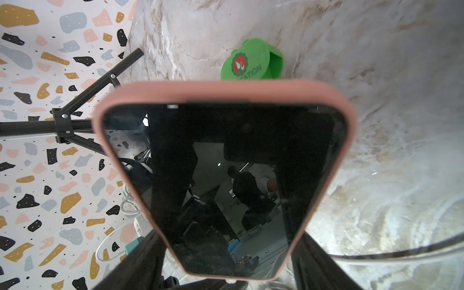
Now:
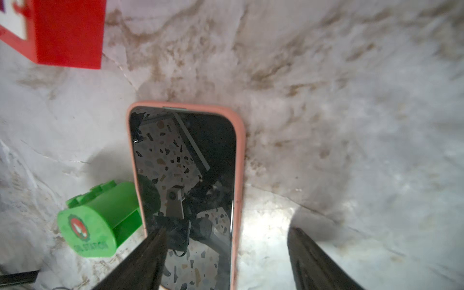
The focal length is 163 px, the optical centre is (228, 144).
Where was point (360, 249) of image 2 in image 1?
out of view
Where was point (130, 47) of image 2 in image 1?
out of view
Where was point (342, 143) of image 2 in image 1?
out of view
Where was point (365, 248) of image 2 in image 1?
out of view
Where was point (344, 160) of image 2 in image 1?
out of view
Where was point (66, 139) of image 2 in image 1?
[219, 36]
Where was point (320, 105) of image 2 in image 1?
out of view
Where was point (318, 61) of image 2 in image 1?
out of view
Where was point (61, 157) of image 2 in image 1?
[212, 54]
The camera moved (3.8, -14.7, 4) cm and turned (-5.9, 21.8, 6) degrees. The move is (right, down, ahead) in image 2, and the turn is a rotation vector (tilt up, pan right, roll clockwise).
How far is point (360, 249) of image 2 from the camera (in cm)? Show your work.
Same point in image 1: out of view, so can't triangulate
Depth by eye ≈ 8.6 cm
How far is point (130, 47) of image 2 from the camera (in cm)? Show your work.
Same point in image 1: out of view, so can't triangulate
Depth by eye ≈ 9.7 cm
